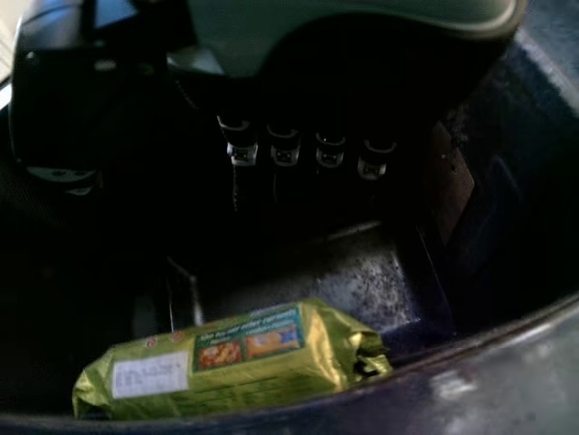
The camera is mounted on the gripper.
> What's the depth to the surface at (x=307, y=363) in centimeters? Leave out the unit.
11.3
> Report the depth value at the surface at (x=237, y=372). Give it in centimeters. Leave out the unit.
11.5
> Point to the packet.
(x=245, y=363)
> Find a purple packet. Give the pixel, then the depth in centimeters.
not in view
